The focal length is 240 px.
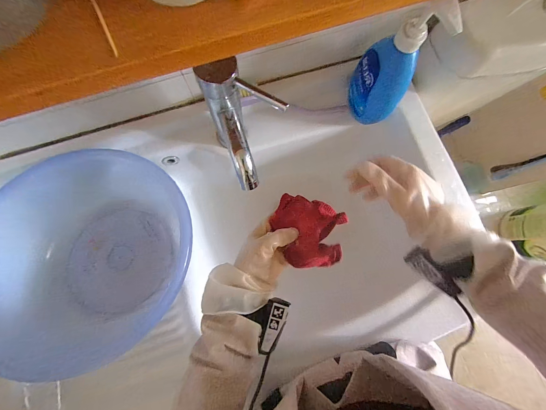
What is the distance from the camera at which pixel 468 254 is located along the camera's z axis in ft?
0.88

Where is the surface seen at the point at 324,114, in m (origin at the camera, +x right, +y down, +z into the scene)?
(0.121, -0.212, 0.570)

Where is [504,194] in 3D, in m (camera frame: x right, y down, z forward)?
(1.280, -0.058, 1.347)

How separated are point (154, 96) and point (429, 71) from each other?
19.15 inches

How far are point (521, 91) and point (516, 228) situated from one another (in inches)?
26.19

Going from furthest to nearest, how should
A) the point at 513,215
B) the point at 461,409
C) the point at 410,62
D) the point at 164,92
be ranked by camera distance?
the point at 513,215 > the point at 164,92 > the point at 410,62 > the point at 461,409

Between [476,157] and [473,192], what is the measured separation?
0.21 metres

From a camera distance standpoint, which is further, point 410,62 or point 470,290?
point 410,62

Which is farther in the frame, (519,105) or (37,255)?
(519,105)

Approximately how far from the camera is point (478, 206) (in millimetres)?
1417

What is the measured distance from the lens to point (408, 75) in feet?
1.17

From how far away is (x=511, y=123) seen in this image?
116.1cm

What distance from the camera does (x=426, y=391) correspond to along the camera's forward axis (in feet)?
0.56

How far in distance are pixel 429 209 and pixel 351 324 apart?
274 mm

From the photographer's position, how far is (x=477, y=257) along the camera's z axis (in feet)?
0.89

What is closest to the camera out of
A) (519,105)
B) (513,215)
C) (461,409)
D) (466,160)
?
(461,409)

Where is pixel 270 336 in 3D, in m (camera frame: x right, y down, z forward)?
(-0.003, 0.176, 0.328)

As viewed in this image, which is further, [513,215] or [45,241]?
[513,215]

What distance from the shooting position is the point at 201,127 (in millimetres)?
458

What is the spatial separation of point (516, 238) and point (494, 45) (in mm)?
1337

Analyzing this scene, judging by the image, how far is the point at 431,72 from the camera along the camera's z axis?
437mm

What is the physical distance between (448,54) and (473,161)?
1.30 metres

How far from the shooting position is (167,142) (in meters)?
0.46
